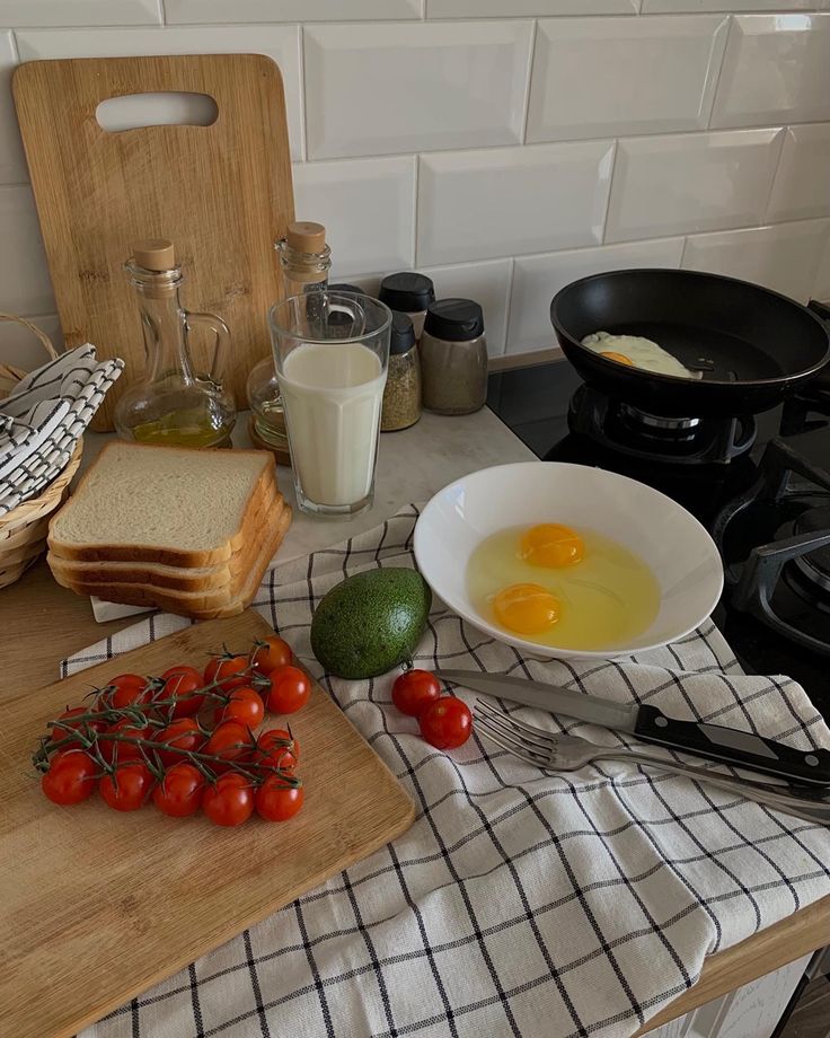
In real life, the white ceramic bowl located at (574,509) is about 21.5 centimetres long.
In real life, the glass of milk located at (332,395) is about 15.8 centimetres long.
In real life, the second glass bottle with cork located at (296,281) is about 16.6 centimetres long.
The breadth of the glass of milk located at (332,395) is about 7.0 centimetres.
